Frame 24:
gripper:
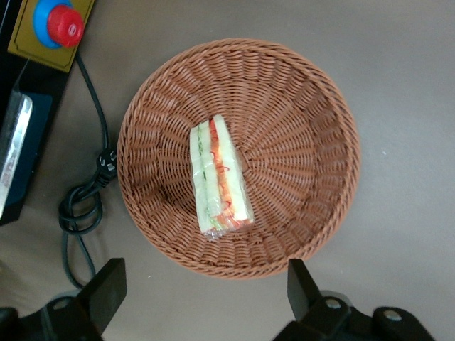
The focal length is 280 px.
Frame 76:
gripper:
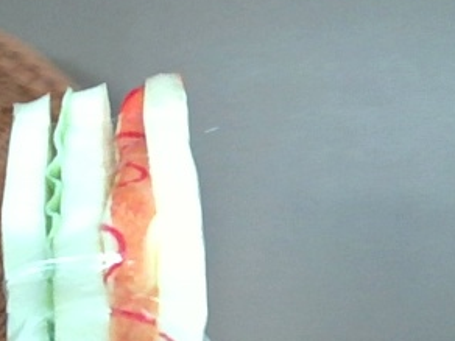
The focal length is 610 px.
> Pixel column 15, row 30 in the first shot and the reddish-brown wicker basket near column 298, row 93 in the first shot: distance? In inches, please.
12.0 inches
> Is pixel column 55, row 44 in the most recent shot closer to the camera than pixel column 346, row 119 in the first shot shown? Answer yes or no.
no
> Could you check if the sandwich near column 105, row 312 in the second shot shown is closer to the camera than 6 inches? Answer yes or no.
yes
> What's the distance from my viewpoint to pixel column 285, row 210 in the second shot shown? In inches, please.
15.5 inches
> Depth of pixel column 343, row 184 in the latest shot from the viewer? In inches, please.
15.7 inches
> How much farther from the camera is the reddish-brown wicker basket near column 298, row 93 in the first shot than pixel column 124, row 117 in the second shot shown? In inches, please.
6.8 inches
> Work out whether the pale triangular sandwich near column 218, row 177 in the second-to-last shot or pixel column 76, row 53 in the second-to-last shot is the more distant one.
pixel column 76, row 53 in the second-to-last shot
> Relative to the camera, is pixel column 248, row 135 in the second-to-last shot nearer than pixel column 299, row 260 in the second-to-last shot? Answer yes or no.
no
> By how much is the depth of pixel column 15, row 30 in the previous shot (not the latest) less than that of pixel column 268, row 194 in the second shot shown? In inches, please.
5.0 inches
